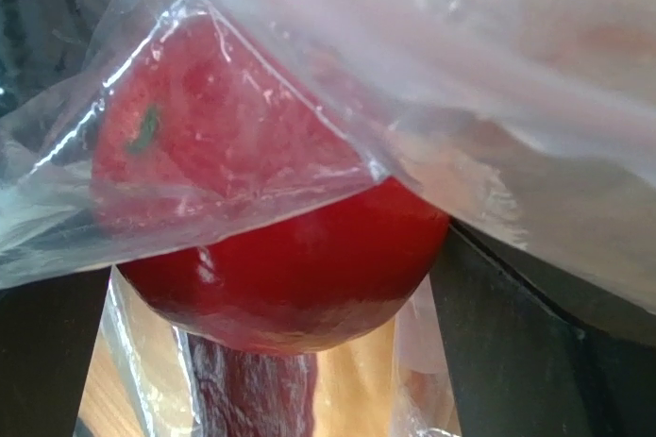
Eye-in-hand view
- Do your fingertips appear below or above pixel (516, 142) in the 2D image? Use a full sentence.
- In the 2D image, the fingertips are below pixel (516, 142).
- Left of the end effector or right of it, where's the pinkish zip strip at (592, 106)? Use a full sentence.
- From the hand's current position, the pinkish zip strip at (592, 106) is to the right.
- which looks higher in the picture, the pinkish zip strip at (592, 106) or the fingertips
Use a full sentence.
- The pinkish zip strip at (592, 106) is higher in the picture.
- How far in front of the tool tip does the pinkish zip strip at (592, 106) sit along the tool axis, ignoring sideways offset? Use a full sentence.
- Only counting the approach direction, the pinkish zip strip at (592, 106) is forward of the fingertip plane by 23 mm.
